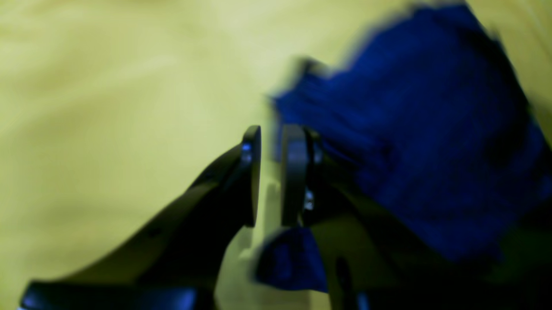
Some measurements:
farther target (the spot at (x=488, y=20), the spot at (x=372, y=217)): the spot at (x=488, y=20)
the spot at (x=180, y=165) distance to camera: 19 centimeters
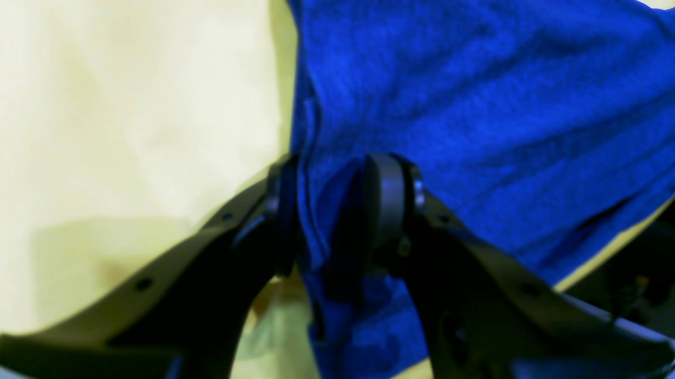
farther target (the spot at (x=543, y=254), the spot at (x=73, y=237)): the spot at (x=543, y=254)
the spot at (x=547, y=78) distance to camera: 15 centimeters
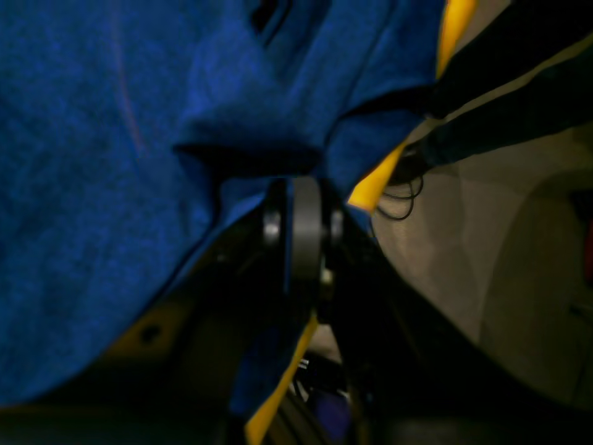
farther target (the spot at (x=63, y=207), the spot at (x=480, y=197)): the spot at (x=480, y=197)
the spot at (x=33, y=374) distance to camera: 10 centimeters
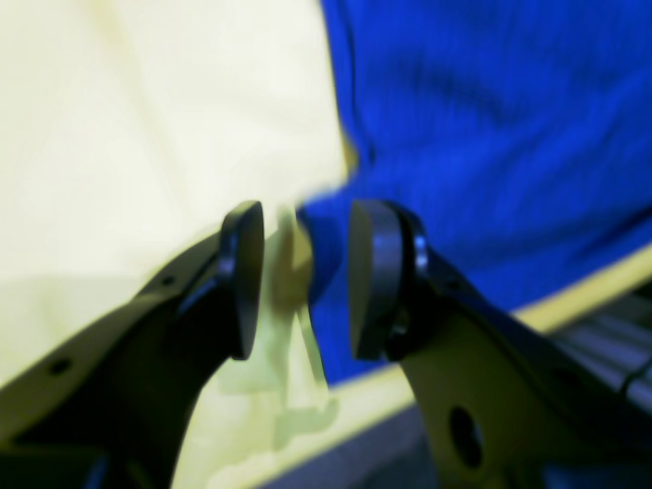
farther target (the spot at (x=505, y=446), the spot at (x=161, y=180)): the spot at (x=161, y=180)
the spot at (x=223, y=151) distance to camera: 14 centimeters
